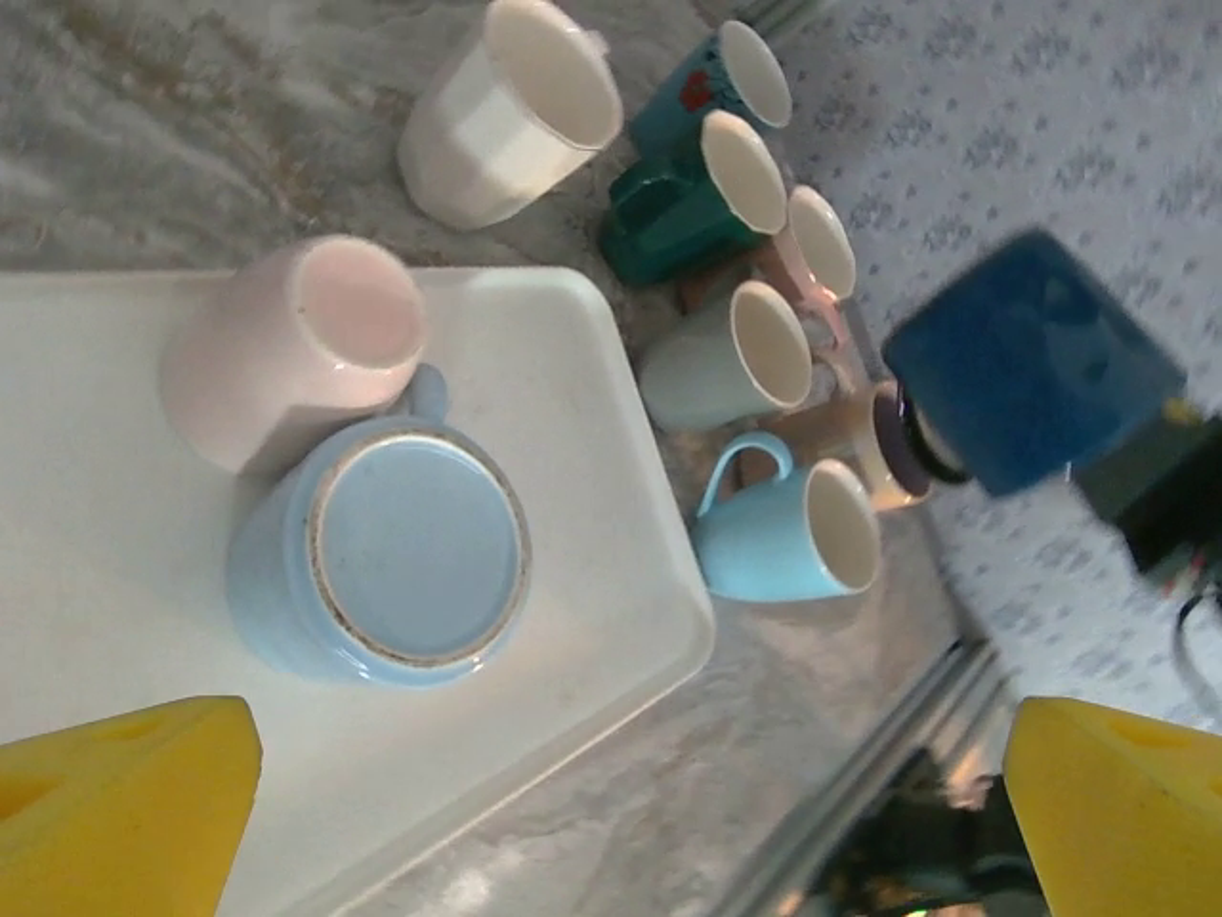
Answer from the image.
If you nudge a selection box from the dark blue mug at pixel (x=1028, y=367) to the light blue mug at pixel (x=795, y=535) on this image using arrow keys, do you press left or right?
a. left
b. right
a
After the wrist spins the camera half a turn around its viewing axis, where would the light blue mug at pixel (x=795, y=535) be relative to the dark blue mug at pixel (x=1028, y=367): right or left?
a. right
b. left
a
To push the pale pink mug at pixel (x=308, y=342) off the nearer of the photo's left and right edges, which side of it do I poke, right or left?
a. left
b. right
b
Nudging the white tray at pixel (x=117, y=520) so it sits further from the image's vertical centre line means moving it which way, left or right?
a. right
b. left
b
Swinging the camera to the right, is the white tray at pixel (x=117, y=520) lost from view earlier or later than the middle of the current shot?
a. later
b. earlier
b
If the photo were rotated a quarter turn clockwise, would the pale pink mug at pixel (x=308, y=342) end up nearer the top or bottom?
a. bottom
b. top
b
